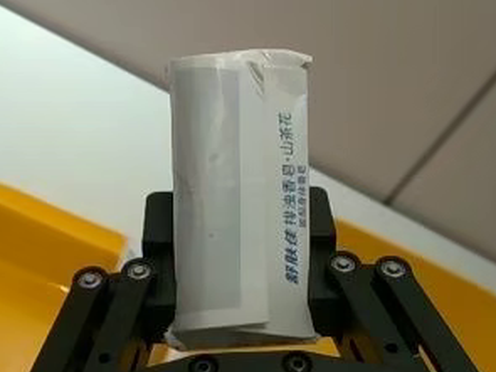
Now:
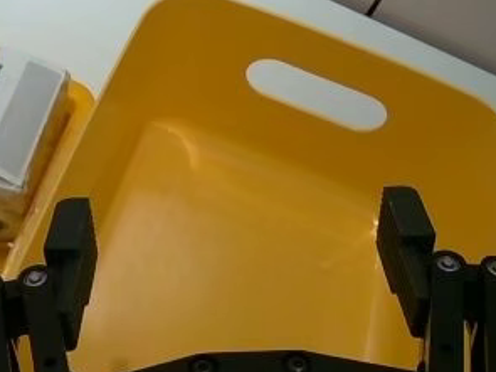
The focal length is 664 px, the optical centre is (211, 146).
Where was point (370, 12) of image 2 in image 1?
[388, 202]
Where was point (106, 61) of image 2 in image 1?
hidden
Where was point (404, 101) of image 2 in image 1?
[439, 295]
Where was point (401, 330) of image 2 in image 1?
out of view
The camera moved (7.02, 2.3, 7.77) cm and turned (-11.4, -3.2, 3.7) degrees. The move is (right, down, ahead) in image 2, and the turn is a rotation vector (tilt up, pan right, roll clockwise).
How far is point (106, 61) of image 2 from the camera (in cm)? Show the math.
Same point in image 1: hidden, so can't triangulate
Depth ≈ 42.1 cm
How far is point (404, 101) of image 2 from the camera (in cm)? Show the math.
Same point in image 1: (439, 295)
Lens distortion: small
Corrected for the turn = (439, 295) rotated by (11.4, 3.2, -3.7) degrees = (481, 146)
Disparity in x = 481 − 404 = 77 px
Pixels from centre = 481 − 211 = 270 px
Depth = (focal length × move right − pixels from centre × move ahead) / disparity = (664 × 7.02 − 270 × 7.77) / 77 = (4661.28 − 2097.9) / 77 = 2563.38 / 77 = 33.3 cm
